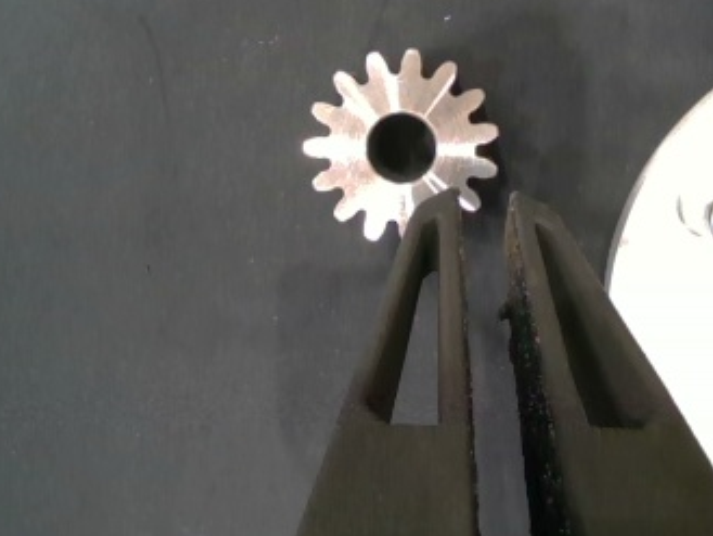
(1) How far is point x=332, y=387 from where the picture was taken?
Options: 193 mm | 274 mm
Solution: 193 mm
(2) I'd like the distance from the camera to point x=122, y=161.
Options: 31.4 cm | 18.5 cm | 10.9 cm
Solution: 18.5 cm
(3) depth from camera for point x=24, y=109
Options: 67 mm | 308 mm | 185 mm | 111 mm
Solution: 185 mm
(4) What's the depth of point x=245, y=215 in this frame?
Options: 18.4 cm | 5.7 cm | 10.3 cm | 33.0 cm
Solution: 18.4 cm
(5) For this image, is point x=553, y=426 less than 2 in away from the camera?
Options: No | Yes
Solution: No
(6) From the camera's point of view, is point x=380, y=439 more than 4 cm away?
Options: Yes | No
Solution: Yes
